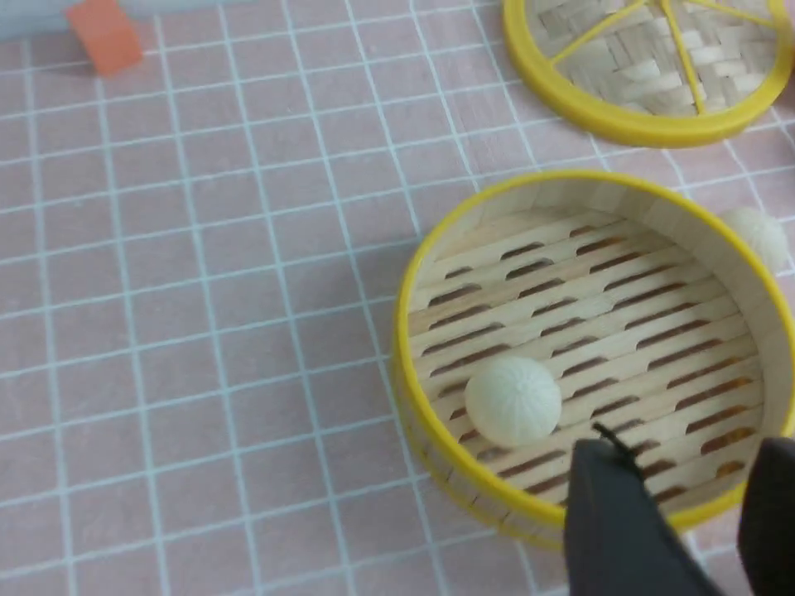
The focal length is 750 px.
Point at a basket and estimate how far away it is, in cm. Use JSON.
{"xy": [580, 274], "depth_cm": 45.7}
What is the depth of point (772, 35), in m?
0.565
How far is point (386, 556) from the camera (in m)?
0.410
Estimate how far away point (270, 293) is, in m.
0.476
